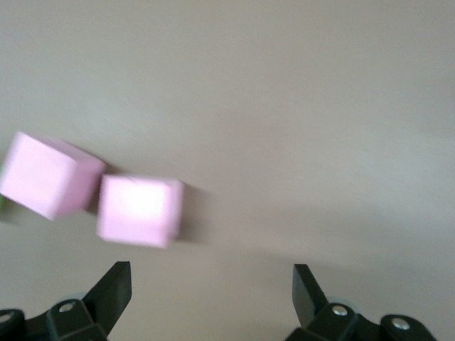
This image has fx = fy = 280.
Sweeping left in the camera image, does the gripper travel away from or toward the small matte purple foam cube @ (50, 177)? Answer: Toward.
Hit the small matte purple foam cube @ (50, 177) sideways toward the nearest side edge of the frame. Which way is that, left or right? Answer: Left.
